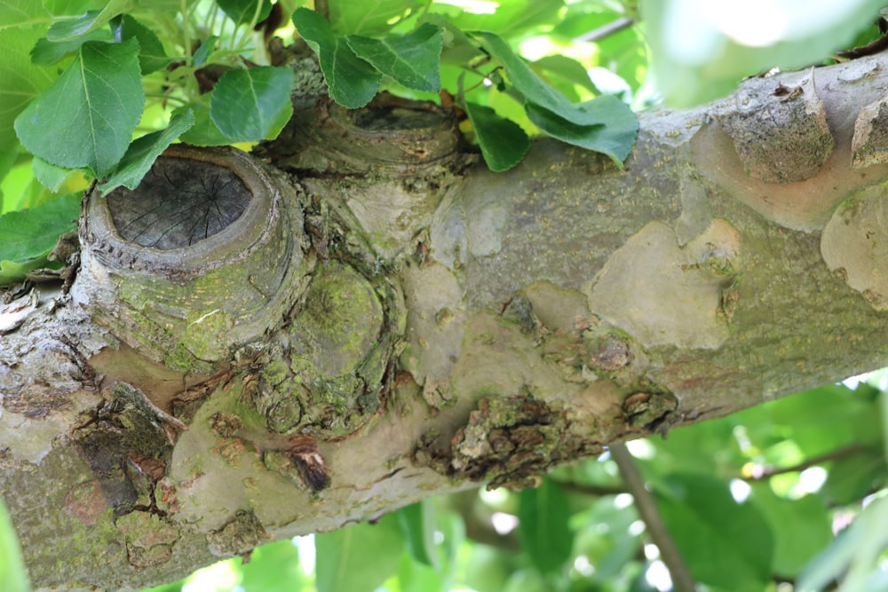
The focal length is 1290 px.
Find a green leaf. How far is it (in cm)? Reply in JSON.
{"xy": [566, 114], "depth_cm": 55.2}
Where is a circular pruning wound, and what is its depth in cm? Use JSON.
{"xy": [178, 204], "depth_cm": 51.3}
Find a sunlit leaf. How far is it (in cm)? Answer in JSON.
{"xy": [88, 110], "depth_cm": 51.3}
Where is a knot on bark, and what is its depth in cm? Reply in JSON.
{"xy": [193, 256], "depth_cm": 48.8}
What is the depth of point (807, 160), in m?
0.51
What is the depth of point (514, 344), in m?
0.53
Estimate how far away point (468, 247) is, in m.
0.54
